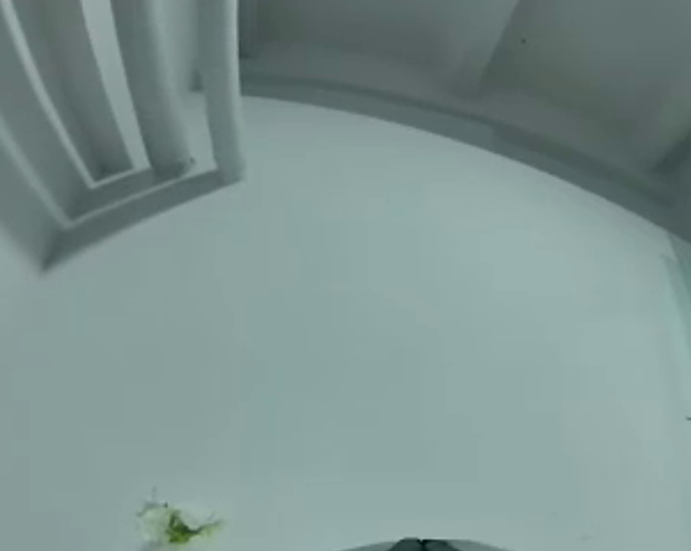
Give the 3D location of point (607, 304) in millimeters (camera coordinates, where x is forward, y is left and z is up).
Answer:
(1139, -1026, -65)

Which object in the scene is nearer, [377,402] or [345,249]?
[377,402]

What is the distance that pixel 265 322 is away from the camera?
3.075 feet

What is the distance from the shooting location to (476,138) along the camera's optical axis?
68.54 inches

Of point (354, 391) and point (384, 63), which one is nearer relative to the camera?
point (354, 391)

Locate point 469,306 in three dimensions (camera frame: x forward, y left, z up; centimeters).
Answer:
(103.8, -38.4, -8.7)

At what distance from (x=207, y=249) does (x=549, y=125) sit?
227.6cm

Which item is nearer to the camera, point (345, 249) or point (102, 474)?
point (102, 474)

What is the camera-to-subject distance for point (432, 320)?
3.254 ft

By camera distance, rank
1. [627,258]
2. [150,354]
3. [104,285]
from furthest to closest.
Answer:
[627,258] → [104,285] → [150,354]

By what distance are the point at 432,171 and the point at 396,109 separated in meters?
0.64

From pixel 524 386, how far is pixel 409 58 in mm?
2160

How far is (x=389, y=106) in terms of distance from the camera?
6.034 ft

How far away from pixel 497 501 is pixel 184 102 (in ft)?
6.26

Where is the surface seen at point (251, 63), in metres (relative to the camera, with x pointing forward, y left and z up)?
(1.979, 0.563, 1.232)

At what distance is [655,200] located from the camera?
1.95 meters

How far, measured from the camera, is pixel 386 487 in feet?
2.33

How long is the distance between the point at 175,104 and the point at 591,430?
65.52 inches

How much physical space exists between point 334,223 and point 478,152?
84.4cm

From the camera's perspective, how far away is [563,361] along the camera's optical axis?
0.96 metres

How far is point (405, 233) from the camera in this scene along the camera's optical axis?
117.8cm

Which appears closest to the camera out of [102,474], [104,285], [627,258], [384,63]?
[102,474]

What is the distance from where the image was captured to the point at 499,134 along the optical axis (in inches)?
74.93
